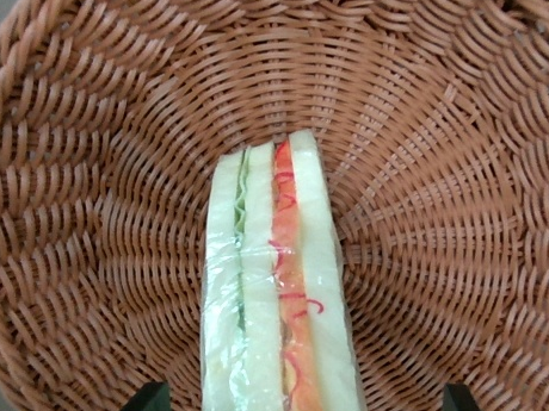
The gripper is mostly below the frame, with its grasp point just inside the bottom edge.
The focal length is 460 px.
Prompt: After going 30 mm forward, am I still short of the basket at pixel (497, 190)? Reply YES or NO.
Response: YES

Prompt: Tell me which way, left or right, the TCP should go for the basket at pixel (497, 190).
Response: right

